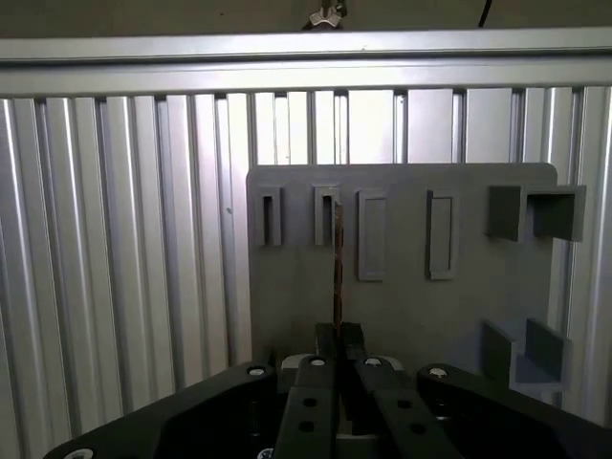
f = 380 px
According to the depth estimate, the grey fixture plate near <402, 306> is 25.7 cm from the camera.
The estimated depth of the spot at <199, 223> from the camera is 25.9 cm.
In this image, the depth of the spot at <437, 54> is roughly 24.6 cm.
